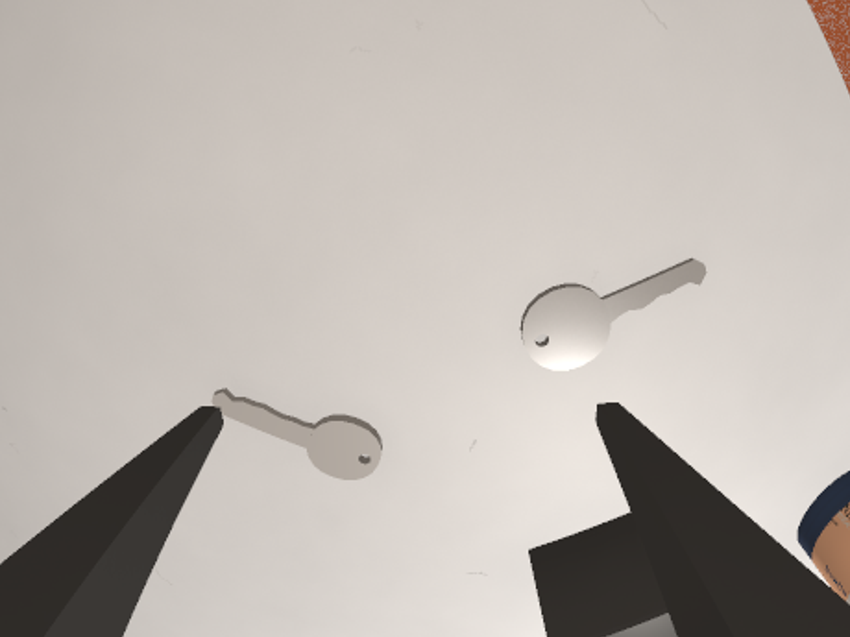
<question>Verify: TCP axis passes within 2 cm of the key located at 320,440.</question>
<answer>No</answer>
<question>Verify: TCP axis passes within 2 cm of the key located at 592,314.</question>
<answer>No</answer>
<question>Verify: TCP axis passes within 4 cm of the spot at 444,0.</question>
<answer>No</answer>
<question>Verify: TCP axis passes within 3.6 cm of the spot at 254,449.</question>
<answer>No</answer>
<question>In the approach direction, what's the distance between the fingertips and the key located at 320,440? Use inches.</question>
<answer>~1.2 in</answer>
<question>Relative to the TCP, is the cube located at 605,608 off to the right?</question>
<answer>Yes</answer>
